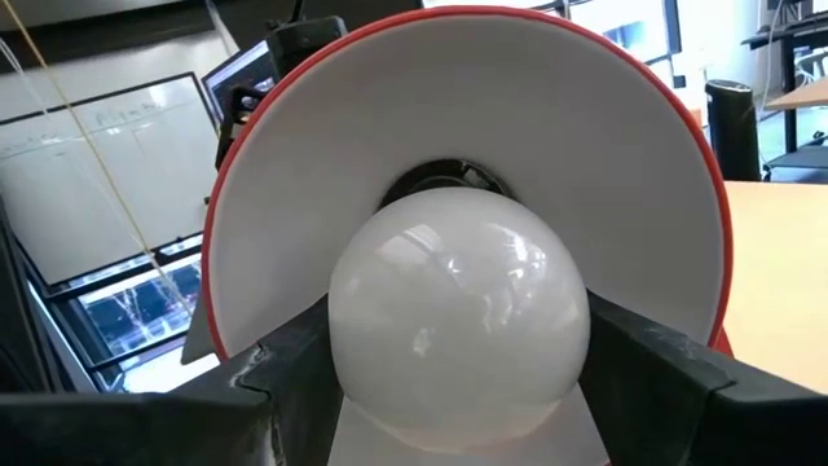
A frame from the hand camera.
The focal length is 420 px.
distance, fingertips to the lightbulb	0.035 meters
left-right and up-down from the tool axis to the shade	left 0.019 meters / up 0.046 meters
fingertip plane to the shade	0.012 meters
